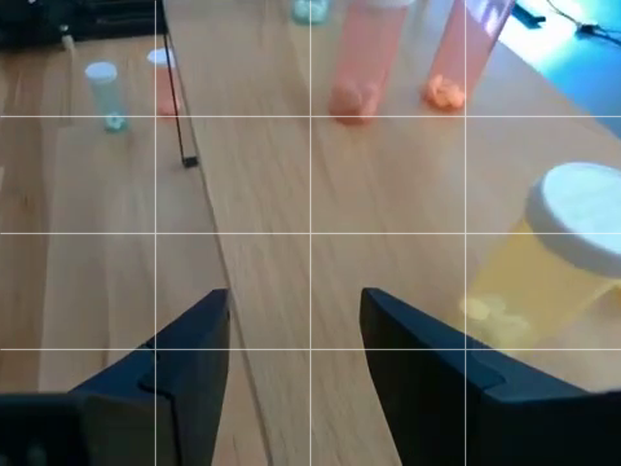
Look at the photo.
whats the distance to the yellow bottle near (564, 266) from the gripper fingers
5.9cm
